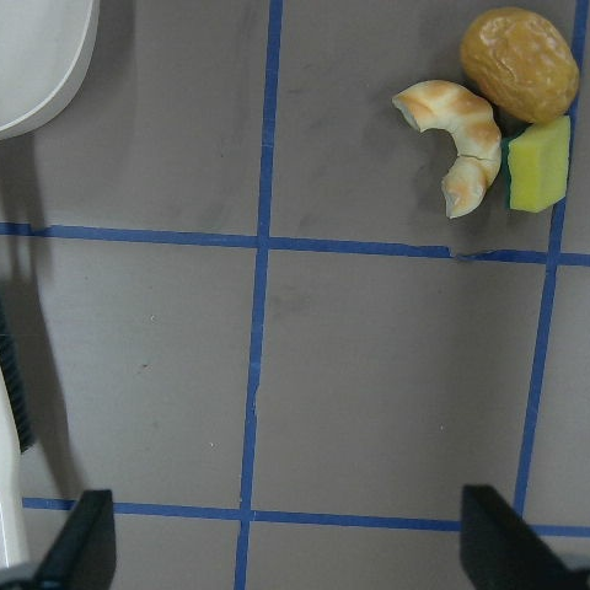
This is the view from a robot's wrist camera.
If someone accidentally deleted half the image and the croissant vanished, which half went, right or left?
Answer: right
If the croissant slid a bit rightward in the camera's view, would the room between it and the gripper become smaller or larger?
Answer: larger
